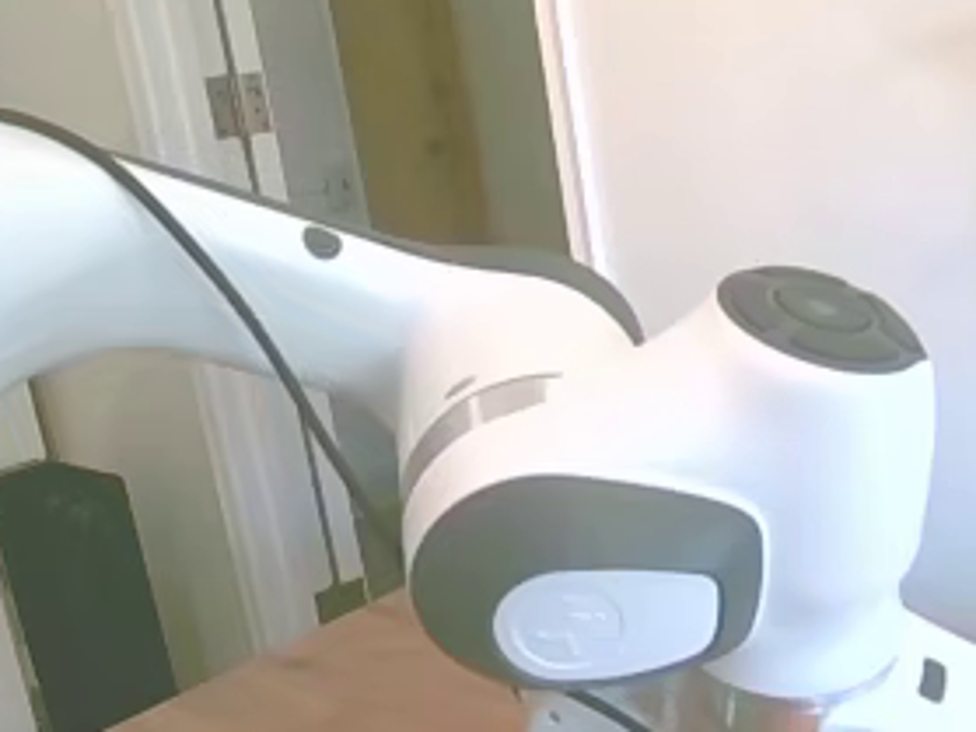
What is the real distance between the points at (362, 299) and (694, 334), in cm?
13.2
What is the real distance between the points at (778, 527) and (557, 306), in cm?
12.1
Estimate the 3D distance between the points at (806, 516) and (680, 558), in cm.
4.5
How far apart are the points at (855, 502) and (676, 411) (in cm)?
6.4
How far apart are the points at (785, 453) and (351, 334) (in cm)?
17.1
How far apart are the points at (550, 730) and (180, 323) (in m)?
0.21
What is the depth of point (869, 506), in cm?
43.3
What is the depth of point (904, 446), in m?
0.43
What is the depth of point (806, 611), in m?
0.45
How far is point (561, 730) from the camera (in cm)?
54.3
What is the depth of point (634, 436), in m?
0.42
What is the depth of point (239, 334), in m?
0.48
